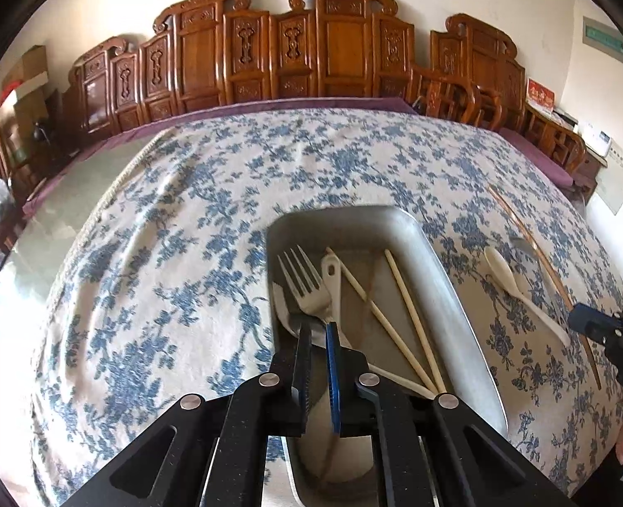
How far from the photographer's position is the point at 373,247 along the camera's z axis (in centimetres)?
23.9

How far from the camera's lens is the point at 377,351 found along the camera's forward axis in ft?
0.583

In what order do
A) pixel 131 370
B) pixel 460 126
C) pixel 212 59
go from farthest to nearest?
pixel 212 59 → pixel 460 126 → pixel 131 370

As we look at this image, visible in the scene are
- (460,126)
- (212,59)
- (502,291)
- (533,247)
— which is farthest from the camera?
(212,59)

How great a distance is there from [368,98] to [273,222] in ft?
3.860

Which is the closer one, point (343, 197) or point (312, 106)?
point (343, 197)

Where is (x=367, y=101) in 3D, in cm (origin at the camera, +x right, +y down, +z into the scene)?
(24.9, -70.5, 100.4)

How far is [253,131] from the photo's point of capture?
1.530 feet

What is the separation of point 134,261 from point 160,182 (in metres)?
0.172

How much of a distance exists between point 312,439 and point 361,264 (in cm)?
15.5

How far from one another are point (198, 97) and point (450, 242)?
1297mm

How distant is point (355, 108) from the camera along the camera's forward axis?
0.919 meters

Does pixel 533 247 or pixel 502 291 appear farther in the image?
pixel 533 247

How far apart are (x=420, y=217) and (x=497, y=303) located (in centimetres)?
13.4

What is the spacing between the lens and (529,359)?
0.519ft

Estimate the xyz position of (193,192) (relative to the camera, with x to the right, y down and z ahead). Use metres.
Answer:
(-0.163, -0.085, 0.318)

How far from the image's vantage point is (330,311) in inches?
7.74

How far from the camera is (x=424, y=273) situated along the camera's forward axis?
0.190 metres

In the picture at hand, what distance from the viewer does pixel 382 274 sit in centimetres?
22.5

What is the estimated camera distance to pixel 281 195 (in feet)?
1.020

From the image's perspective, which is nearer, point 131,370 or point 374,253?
point 131,370

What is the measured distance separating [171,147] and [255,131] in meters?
0.182

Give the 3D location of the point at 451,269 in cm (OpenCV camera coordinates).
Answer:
(14.2, 1.4, 23.2)
